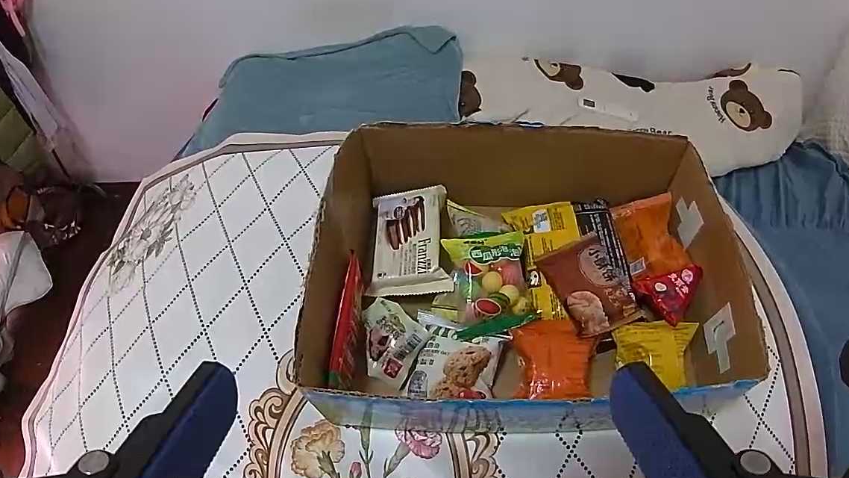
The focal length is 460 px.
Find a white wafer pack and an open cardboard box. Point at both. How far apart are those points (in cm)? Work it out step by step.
White wafer pack: at (406, 238), depth ≈ 44.8 cm
Open cardboard box: at (515, 152), depth ≈ 44.5 cm
Gap across the image ≈ 13.6 cm
Depth gap = 44.8 - 44.5 = 0.3 cm
Distance = √(gap across the image² + depth gap²) = √(13.6² + 0.3²) = 13.6 cm
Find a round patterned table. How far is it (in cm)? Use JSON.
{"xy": [170, 275], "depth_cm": 46.3}
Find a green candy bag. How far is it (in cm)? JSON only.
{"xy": [484, 275], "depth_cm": 40.9}
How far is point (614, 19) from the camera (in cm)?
118.1
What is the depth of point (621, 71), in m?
1.296
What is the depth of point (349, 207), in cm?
42.4
